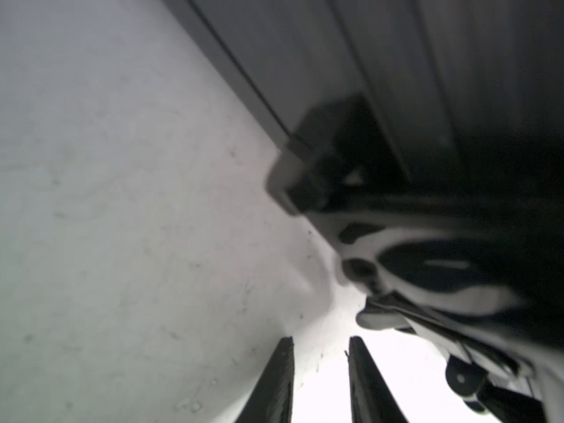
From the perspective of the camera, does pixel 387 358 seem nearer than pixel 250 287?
No

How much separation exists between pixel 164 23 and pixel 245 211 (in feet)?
0.16

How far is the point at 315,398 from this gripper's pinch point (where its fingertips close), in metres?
0.03

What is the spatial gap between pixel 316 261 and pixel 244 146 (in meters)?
0.05

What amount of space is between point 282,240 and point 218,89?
49 millimetres

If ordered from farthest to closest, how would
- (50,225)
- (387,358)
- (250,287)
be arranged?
1. (387,358)
2. (250,287)
3. (50,225)

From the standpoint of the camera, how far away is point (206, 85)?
0.06 m

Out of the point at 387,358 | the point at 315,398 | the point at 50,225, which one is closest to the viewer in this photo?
the point at 50,225

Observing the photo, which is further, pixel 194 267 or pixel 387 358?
pixel 387 358

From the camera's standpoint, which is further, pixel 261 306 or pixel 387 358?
pixel 387 358

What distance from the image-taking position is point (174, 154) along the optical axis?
64 millimetres

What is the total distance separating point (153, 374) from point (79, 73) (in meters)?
0.07

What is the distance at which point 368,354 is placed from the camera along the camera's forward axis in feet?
0.25

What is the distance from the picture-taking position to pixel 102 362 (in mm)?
65

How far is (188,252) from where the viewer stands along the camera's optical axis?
7.1cm

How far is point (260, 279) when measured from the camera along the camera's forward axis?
8.4 cm

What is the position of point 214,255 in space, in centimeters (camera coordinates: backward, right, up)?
(-7.5, -2.0, -1.2)

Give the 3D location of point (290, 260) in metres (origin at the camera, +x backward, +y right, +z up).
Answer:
(-0.089, 0.004, -0.017)

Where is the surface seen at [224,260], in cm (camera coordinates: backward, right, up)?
(-7.6, -1.8, -1.4)

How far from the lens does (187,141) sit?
6.5 cm

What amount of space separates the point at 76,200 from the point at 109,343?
0.04 m

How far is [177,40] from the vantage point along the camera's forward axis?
2.34 inches

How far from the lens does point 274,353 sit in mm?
83

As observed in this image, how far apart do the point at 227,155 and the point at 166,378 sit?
0.208 feet

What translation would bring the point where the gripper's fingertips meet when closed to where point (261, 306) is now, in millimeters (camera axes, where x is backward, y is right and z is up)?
(9, -17, 18)

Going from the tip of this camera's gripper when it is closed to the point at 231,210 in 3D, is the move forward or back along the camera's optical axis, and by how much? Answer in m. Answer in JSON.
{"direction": "back", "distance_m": 0.020}

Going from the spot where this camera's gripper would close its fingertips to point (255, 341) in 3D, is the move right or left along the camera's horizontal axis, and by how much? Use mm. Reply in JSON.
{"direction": "left", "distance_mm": 19}
